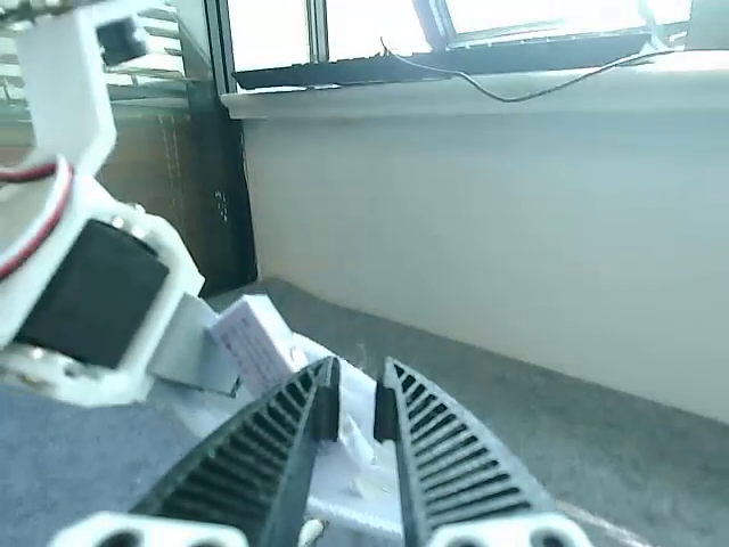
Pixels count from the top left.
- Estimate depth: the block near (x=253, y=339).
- That's 5.8 inches.
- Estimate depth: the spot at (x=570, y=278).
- That's 17.5 inches.
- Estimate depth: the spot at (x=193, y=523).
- That's 2.9 inches.
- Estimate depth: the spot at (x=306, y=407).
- That's 4.3 inches.
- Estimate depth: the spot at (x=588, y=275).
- That's 17.1 inches.
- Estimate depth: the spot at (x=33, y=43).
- That's 4.7 inches.
